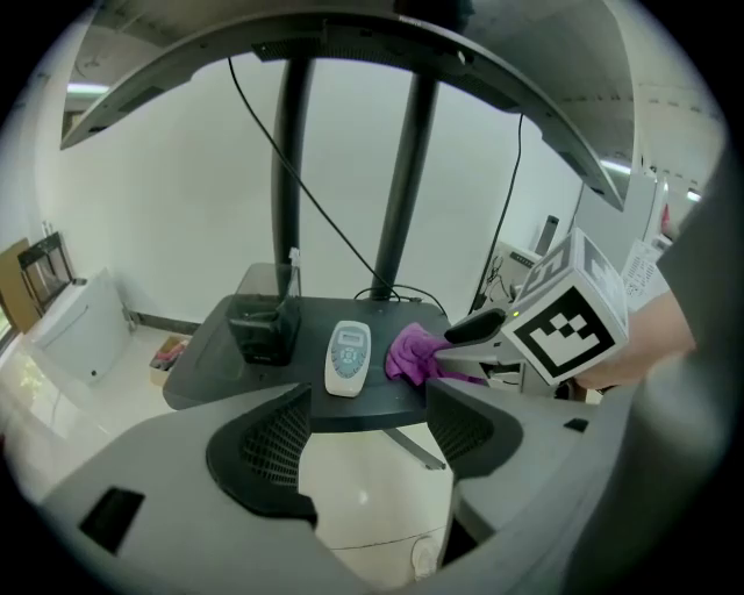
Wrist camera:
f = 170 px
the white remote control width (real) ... 55 millimeters
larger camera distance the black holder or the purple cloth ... the purple cloth
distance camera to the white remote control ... 220 millimeters
